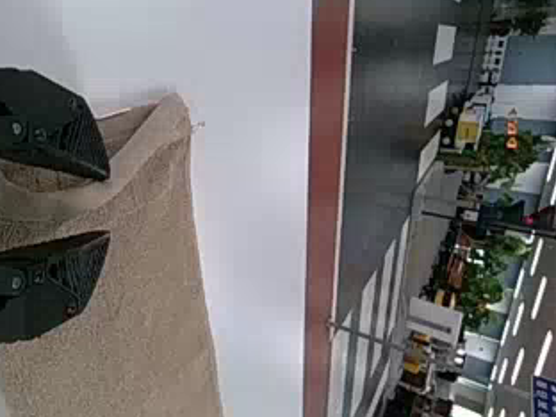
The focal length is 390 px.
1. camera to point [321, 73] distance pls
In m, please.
2.5 meters.
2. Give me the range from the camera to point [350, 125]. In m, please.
3.2 meters.
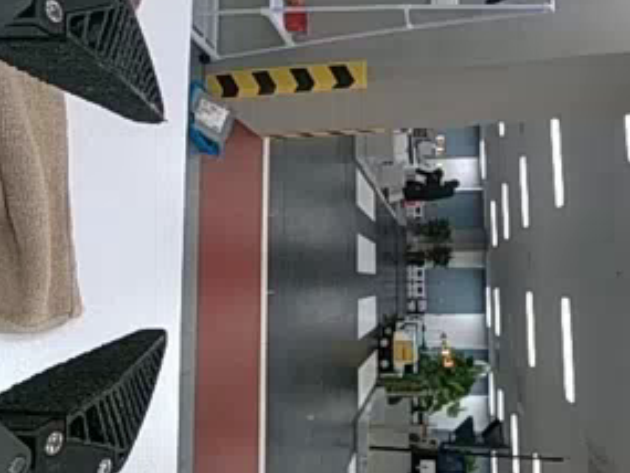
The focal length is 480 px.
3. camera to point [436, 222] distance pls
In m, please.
11.8 meters.
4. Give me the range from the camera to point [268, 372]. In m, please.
3.2 meters.
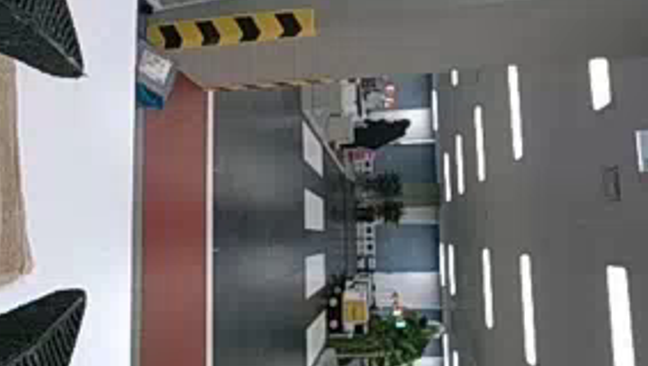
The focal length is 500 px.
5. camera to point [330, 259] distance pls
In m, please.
9.4 meters.
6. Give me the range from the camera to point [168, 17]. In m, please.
2.2 meters.
